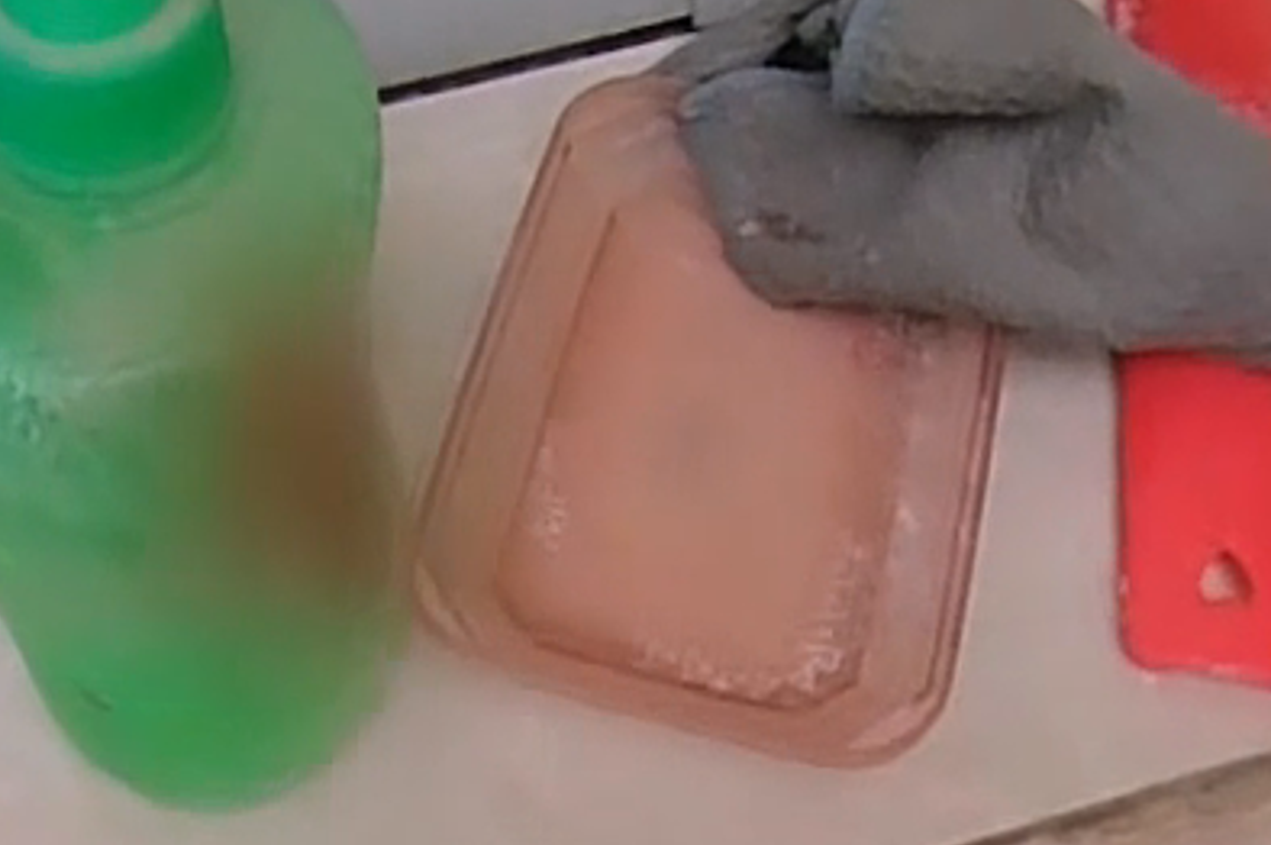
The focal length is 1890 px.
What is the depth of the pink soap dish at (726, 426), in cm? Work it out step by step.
Edges: (665, 77), (474, 655)
Real size ≈ 10.9 cm
Size in pixels = √((665 - 474)² + (655 - 77)²) = 609 px
Distance = focal length × real size / size in pixels = 1890 × 10.9 / 609 = 33.8 cm
